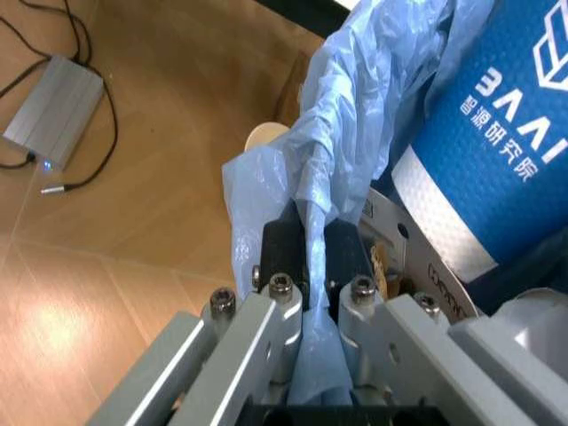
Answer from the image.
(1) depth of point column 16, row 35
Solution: 853 mm.
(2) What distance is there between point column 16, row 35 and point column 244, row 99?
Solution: 708 mm.
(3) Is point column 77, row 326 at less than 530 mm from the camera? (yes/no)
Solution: No.
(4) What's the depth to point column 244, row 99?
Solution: 1156 mm.
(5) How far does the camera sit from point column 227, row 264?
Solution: 938 mm.
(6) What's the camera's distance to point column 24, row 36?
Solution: 862 mm.
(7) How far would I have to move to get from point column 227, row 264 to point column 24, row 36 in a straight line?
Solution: 795 mm.
